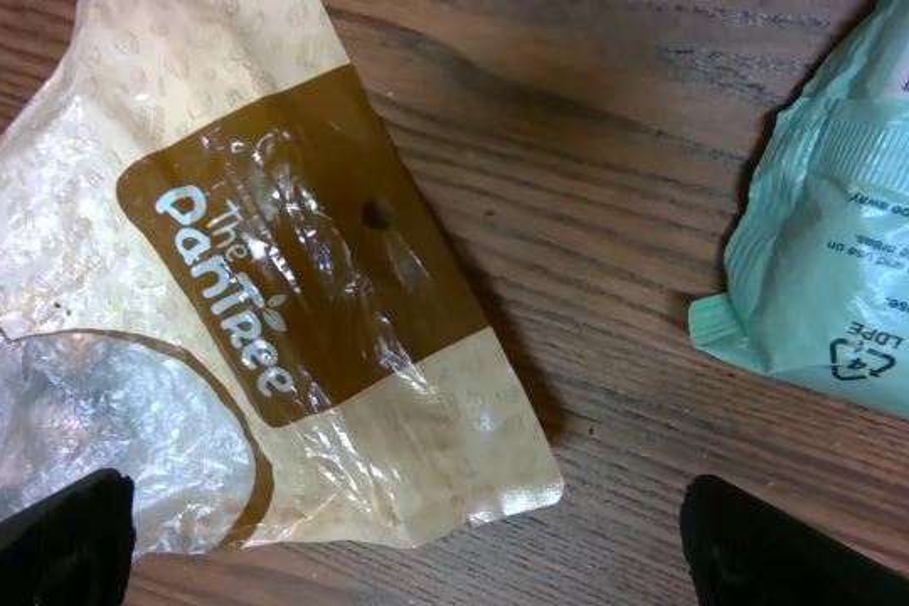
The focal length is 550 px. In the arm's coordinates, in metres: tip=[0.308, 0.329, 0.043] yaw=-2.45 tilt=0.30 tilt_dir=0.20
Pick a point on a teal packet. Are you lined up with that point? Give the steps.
Teal packet: at (835, 318)
Going straight down, the gripper lands at: (464, 399)
Gap right in the picture ≈ 0.066 m
Gap up in the picture ≈ 0.031 m
Picture right, in the arm's axes = (cos(yaw), sin(yaw)) = (cos(-2.45), sin(-2.45)) = (-0.770, -0.638)
Picture up, in the arm's axes = (-sin(yaw), cos(yaw)) = (0.638, -0.770)
Move = gap right × picture right + gap up × picture up = 0.066 × (-0.770, -0.638) + 0.031 × (0.638, -0.770) = (-0.031, -0.066) m
New position = tip + move = (0.308, 0.329) + (-0.031, -0.066) = (0.277, 0.263) m
Length of the move = √((-0.031)² + (-0.066)²) = 0.073 m
Lined up (within 0.02 m)? 0.073 ≥ 0.02, so no
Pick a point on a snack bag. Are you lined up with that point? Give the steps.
Snack bag: at (187, 318)
Going straight down, the gripper lands at: (464, 399)
Gap right in the picture ≈ -0.068 m
Gap up in the picture ≈ 0.018 m
Picture right, in the arm's axes = (cos(yaw), sin(yaw)) = (cos(-2.45), sin(-2.45)) = (-0.770, -0.638)
Picture up, in the arm's axes = (-sin(yaw), cos(yaw)) = (0.638, -0.770)
Move = gap right × picture right + gap up × picture up = -0.068 × (-0.770, -0.638) + 0.018 × (0.638, -0.770) = (0.064, 0.030) m
New position = tip + move = (0.308, 0.329) + (0.064, 0.030) = (0.372, 0.359) m
Length of the move = √(0.064² + 0.030²) = 0.071 m
Lined up (within 0.02 m)? 0.071 ≥ 0.02, so no
